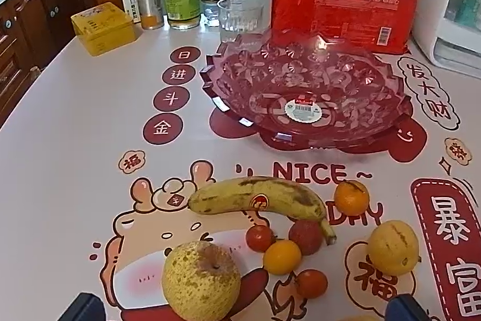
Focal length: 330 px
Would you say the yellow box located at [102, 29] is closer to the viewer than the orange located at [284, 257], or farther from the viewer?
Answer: farther
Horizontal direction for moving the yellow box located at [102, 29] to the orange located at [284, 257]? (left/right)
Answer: right
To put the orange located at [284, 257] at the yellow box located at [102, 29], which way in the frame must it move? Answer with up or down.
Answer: up
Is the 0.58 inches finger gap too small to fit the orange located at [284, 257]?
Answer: yes
